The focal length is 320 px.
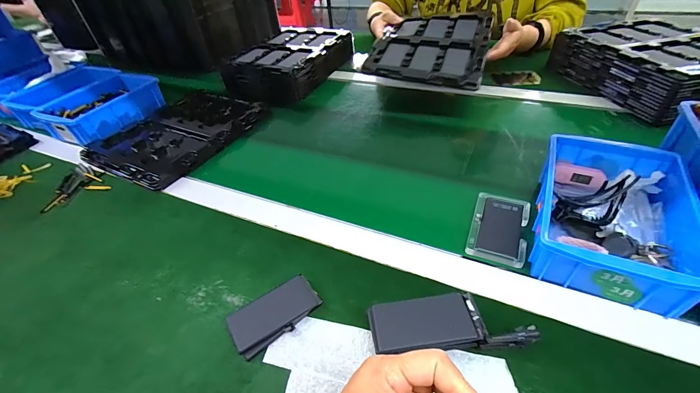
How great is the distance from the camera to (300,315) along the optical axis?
0.32m

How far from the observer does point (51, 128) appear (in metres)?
0.64

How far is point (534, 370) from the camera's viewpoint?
273 mm

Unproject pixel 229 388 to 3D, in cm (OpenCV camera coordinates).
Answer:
(-10.4, 16.7, 28.2)

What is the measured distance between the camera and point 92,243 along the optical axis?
436 millimetres

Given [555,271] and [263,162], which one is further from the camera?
[263,162]

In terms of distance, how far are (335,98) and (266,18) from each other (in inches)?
17.50

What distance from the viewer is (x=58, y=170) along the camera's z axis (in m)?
0.56

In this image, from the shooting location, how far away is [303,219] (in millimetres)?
436

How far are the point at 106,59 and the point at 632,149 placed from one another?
137.4 cm

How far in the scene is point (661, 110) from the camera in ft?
1.68

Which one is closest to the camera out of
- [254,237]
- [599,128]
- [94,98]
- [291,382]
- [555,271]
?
[291,382]

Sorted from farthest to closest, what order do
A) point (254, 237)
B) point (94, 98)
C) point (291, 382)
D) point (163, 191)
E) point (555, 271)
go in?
point (94, 98) > point (163, 191) > point (254, 237) > point (555, 271) > point (291, 382)

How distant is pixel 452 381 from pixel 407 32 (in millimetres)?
677

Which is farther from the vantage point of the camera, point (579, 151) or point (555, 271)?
point (579, 151)

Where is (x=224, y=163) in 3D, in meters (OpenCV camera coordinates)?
(-0.229, -0.061, 0.592)

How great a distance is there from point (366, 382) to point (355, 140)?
0.68 m

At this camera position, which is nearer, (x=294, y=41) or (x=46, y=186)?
(x=46, y=186)

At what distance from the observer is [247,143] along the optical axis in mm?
634

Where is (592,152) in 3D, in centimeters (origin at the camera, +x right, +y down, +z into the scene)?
(30.6, -5.6, 40.9)

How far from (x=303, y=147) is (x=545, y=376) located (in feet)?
1.99

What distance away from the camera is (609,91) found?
1.919ft

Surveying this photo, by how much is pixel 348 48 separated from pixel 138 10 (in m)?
0.58
